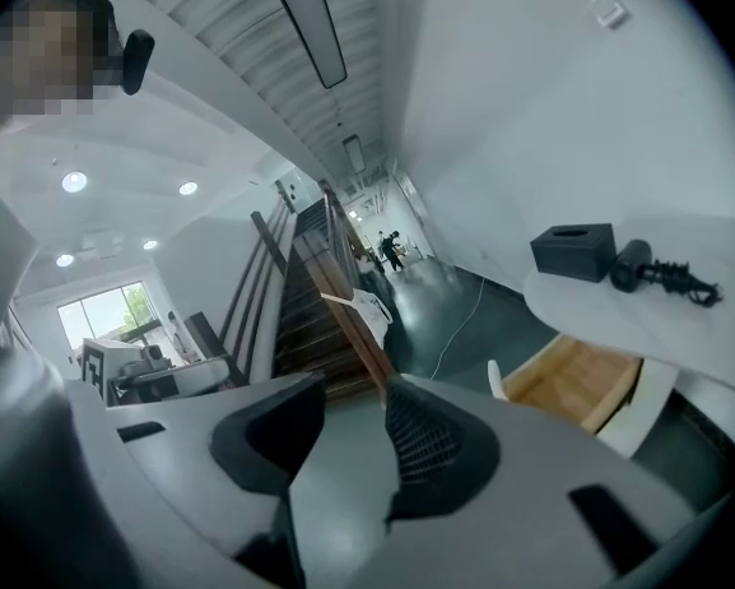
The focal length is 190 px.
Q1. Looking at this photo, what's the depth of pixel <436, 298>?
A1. approx. 8.5 feet

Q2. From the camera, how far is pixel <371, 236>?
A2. approx. 17.8 feet

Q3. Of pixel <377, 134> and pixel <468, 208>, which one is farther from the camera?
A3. pixel <377, 134>

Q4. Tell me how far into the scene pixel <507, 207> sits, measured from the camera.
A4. approx. 3.6 feet

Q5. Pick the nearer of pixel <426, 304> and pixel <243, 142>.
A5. pixel <426, 304>

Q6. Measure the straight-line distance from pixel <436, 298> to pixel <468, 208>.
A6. approx. 4.3 feet

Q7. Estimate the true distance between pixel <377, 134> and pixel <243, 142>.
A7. approx. 13.3 feet

